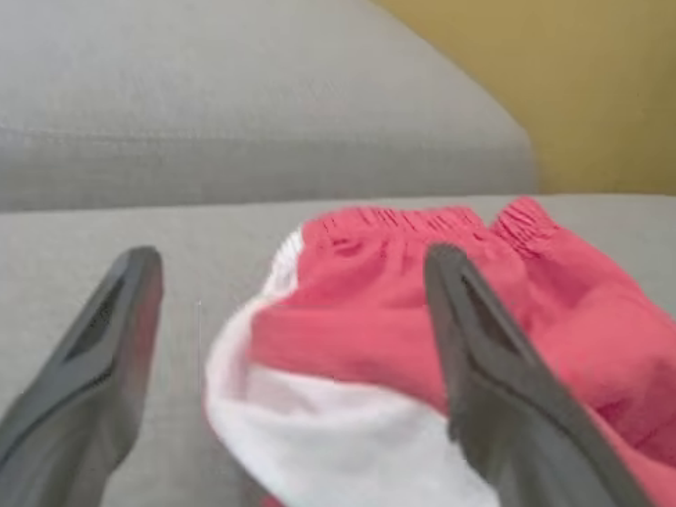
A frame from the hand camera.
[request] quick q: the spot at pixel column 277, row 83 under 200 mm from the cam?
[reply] nope
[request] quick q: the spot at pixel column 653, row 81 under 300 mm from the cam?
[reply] nope
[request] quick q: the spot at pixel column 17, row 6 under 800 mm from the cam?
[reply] yep
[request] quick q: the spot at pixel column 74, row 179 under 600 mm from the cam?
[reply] yep
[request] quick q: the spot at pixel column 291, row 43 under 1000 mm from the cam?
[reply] yep
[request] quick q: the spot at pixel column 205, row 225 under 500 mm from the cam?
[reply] yep
